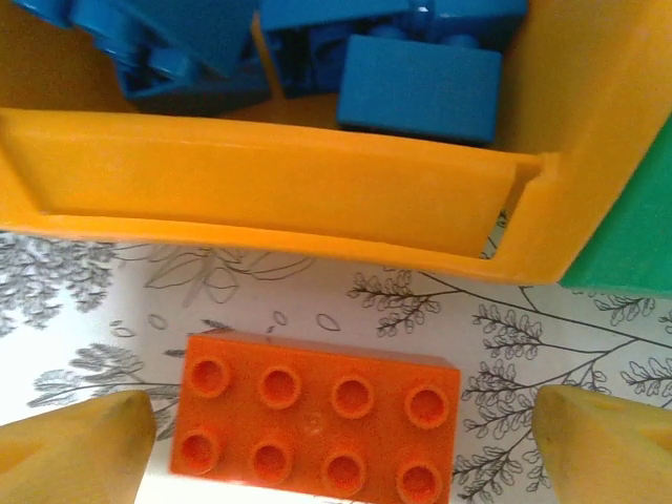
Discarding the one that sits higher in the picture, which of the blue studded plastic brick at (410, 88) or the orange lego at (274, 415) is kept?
the orange lego
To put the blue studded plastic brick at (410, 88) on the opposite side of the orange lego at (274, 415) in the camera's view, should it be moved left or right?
left
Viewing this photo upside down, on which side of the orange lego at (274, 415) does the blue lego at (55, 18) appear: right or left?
right
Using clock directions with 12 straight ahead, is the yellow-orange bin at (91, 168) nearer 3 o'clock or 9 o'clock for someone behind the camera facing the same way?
9 o'clock
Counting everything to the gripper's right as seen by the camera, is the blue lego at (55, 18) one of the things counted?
no
